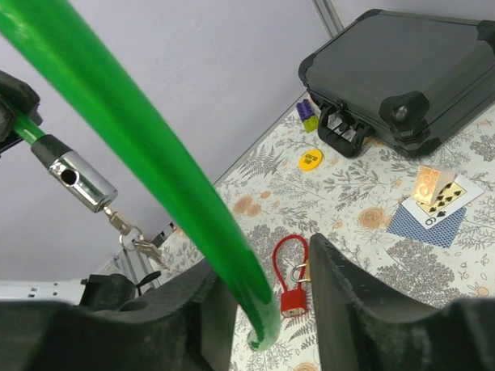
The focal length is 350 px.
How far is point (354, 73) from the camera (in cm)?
59.0
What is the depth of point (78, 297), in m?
0.51
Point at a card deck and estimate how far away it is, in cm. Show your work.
Location: (463, 191)
Endpoints: (414, 216), (468, 180)
Size in the image = √((468 − 414)² + (216 − 180)²) = 65 px
Real size ≈ 8.6 cm
Depth = focal length × real size / size in the image = 350 × 8.6 / 65 = 46.3 cm
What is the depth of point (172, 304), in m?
0.07
